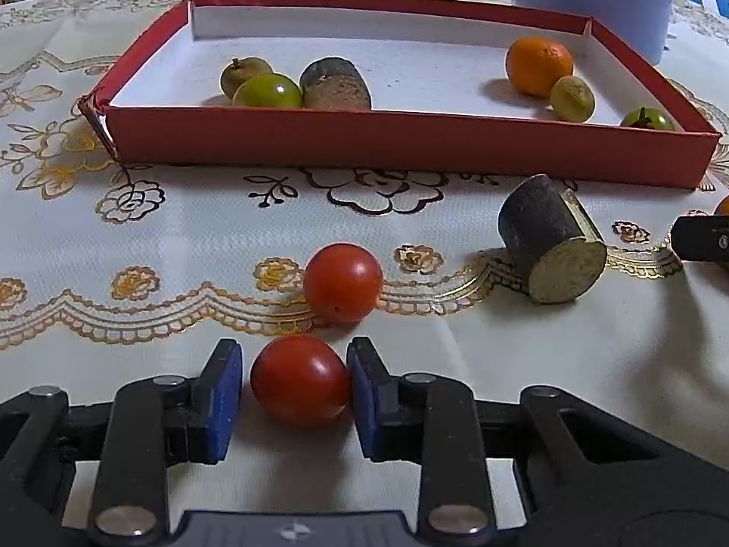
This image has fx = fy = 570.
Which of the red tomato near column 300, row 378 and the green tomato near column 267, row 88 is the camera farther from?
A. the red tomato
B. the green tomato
B
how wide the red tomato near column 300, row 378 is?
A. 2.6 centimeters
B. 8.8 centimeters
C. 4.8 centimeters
A
